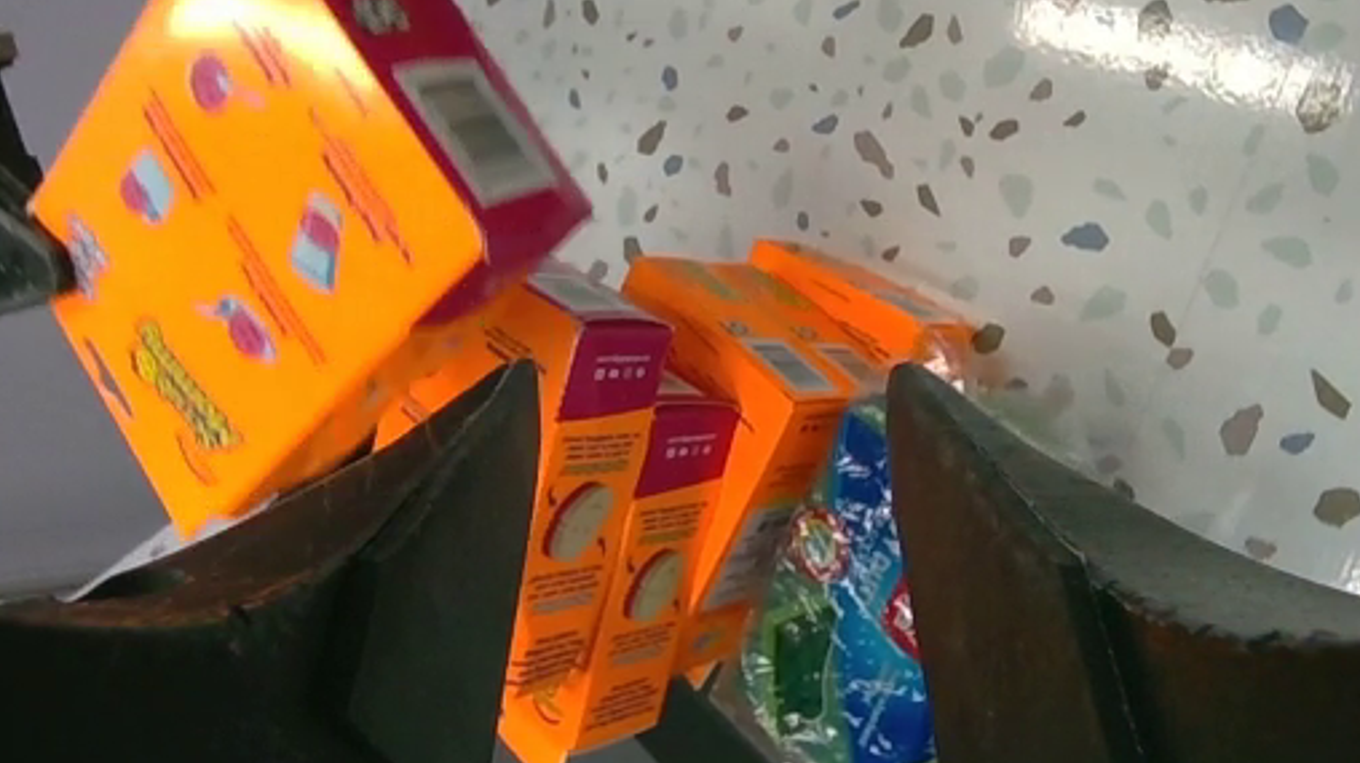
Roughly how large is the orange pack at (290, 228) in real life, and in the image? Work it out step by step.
Physical size: about 10.9 cm
Edge pixels: (144, 13), (399, 387)
Apparent size = sqrt((399 - 144)^2 + (387 - 13)^2) = 453 px
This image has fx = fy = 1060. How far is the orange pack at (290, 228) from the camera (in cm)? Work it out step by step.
Distance = focal length * physical size / apparent size = 1060 * 10.9 / 453 = 25.5 cm
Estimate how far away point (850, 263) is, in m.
0.510
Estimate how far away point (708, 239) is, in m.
0.576
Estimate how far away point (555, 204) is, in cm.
23.6
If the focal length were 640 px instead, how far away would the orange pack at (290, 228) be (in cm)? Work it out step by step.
Distance = focal length * physical size / apparent size = 640 * 10.9 / 453 = 15.4 cm
